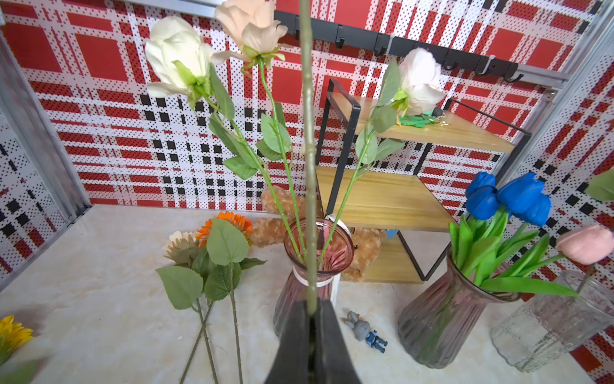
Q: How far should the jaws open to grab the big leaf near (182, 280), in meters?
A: 0.074 m
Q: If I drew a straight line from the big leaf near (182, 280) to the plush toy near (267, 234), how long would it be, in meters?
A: 0.178 m
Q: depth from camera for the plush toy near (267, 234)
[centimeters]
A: 47.2 cm
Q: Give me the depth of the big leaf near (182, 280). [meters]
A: 0.412 m
